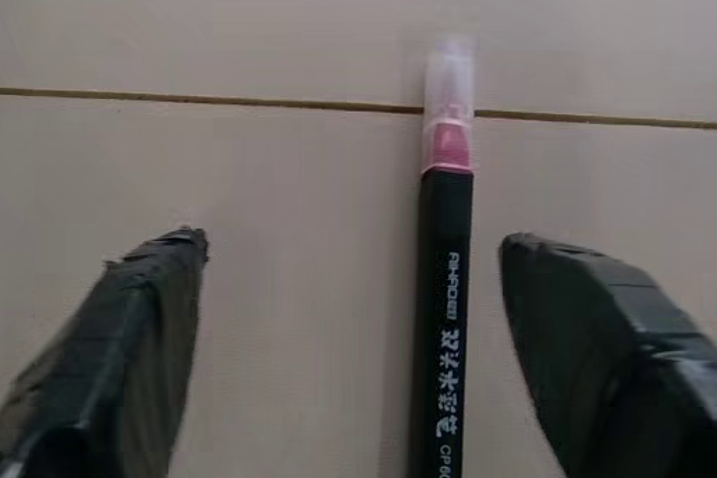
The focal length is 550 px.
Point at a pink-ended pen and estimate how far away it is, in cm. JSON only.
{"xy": [446, 184], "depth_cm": 14.2}
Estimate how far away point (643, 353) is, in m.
0.06
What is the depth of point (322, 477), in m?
0.13
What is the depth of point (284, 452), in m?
0.13
